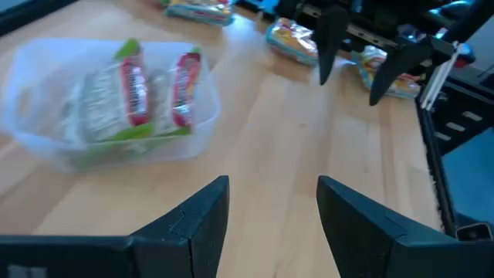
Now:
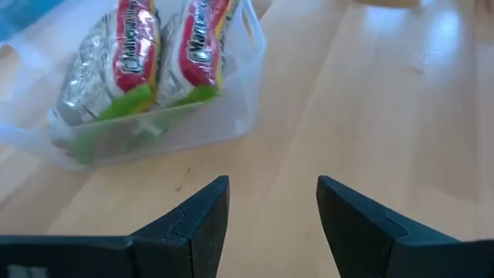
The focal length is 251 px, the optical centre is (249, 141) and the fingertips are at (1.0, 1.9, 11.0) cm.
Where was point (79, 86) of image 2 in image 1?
[97, 117]
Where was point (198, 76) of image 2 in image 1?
[184, 122]
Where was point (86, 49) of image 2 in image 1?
[94, 90]
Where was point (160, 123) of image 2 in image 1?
[147, 145]
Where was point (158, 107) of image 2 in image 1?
[150, 136]
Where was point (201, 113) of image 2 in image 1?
[175, 141]
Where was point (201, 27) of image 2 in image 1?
[182, 91]
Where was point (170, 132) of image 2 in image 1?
[151, 151]
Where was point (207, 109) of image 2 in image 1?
[180, 139]
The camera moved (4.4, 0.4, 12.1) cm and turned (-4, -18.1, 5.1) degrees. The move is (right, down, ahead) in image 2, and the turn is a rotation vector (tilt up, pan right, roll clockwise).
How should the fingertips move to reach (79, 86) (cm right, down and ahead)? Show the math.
Match in image 1: (97, 117)
Lens distortion: small
Corrected for the turn = (97, 117) rotated by (4, 18.1, -5.1) degrees = (188, 112)
Shift in x = 188 - 79 = 109 px
Pixels from centre = 188 - 249 = -61 px
Depth = (focal length × move right - pixels from centre × move ahead) / shift = (251 × 4.4 - (-61) × 12.1) / 109 = (1104.4 - (-738.1)) / 109 = 1842.5 / 109 = 16.9 cm
Right of the camera ≈ -11.6 cm
Down from the camera ≈ -3.8 cm
Offset = (right, down, depth) - fingertips = (-11.6, -3.8, 16.9) - (1.0, 1.9, 11.0) = (-12.6, -5.7, 5.9) cm
Is that point where the fingertips would close? no
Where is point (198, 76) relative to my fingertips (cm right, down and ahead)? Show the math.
Match in image 1: (184, 122)
Lens distortion: small
Corrected for the turn = (184, 122) rotated by (4, 18.1, -5.1) degrees = (262, 107)
Shift in x = 262 - 198 = 64 px
Pixels from centre = 262 - 249 = 13 px
Depth = (focal length × move right - pixels from centre × move ahead) / shift = (251 × 4.4 - 13 × 12.1) / 64 = (1104.4 - 157.3) / 64 = 947.1 / 64 = 14.8 cm
Right of the camera = (x - centre x) × depth / focal length = (198 - 249) × 14.8 / 251 = -3.0 cm
Down from the camera = (y - centre y) × depth / focal length = (76 - 141) × 14.8 / 251 = -3.8 cm
Offset = (right, down, depth) - fingertips = (-3.0, -3.8, 14.8) - (1.0, 1.9, 11.0) = (-4.0, -5.7, 3.8) cm
Is that point where the fingertips would close? no
